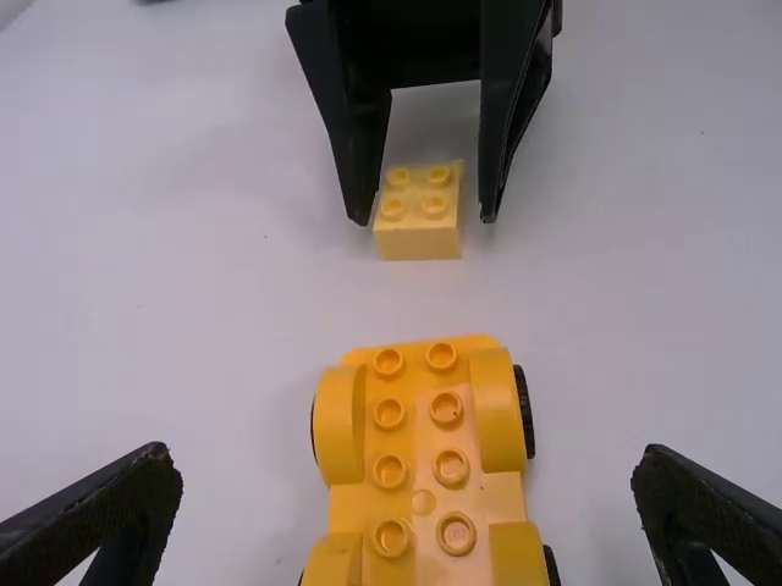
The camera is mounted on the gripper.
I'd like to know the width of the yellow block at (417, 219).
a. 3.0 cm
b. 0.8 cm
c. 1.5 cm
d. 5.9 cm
a
